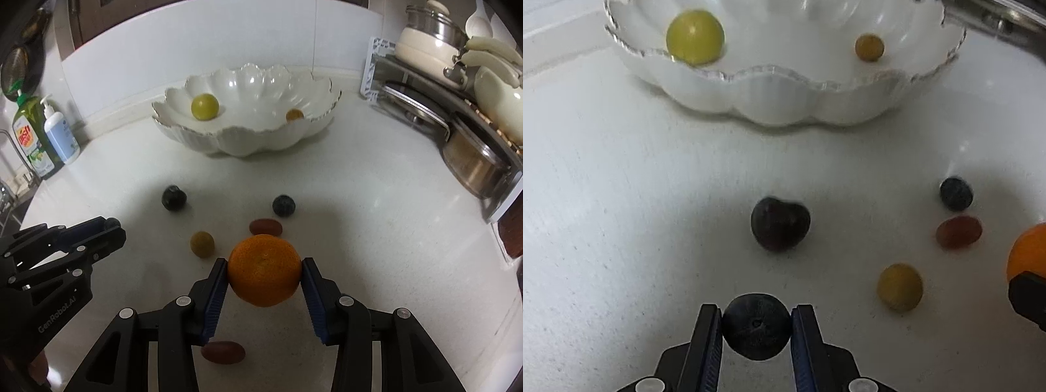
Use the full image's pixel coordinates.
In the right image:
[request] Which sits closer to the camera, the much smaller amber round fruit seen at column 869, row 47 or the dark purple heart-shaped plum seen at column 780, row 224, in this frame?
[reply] the dark purple heart-shaped plum
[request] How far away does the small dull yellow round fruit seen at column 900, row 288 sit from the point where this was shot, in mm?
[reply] 167 mm
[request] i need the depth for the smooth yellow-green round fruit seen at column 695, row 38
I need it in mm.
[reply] 275 mm
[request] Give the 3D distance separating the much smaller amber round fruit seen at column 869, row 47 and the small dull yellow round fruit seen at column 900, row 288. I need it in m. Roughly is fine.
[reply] 0.23 m
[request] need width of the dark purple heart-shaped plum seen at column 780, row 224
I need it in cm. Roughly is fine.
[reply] 3 cm
